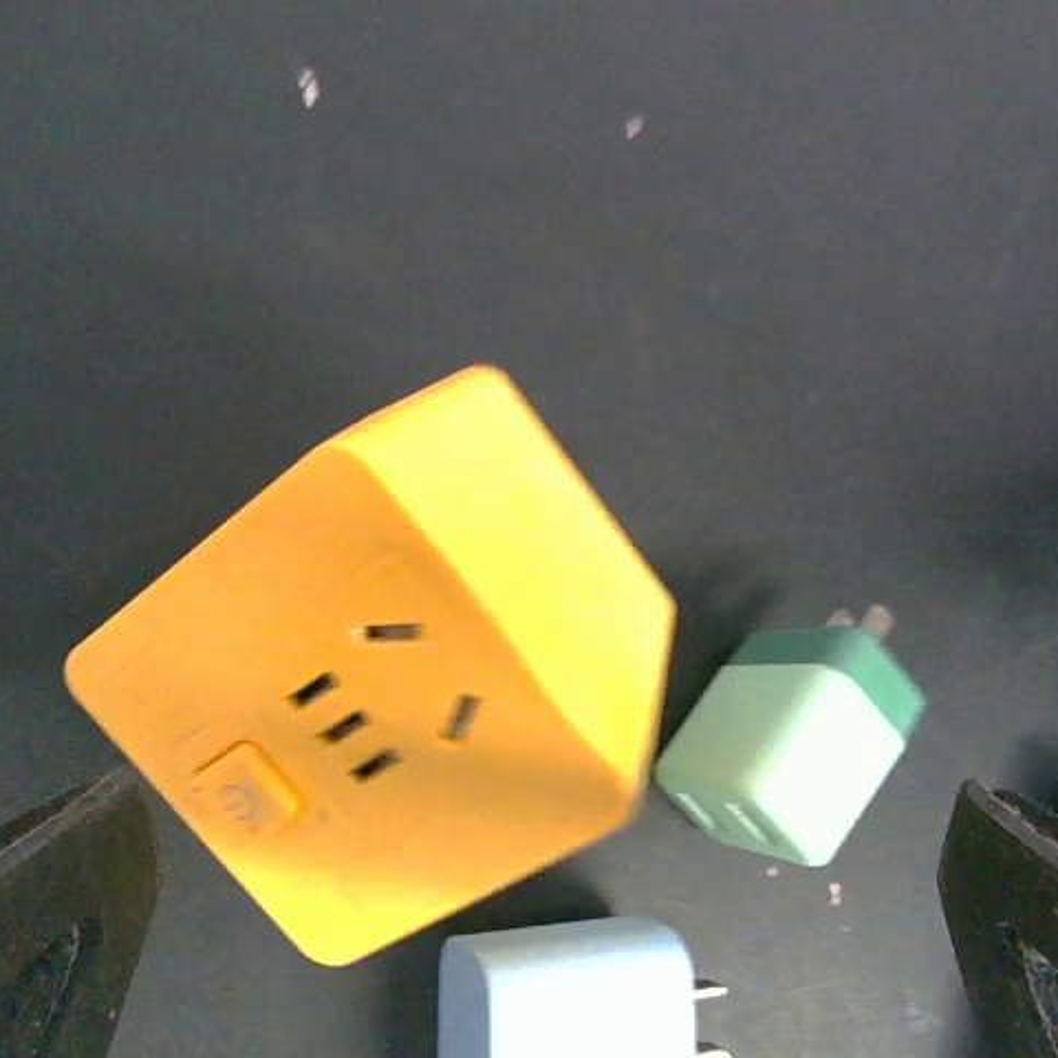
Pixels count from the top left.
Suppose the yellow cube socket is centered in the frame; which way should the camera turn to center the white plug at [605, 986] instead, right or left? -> right
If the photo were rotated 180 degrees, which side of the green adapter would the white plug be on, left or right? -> right
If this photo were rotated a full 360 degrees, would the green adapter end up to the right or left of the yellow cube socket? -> right
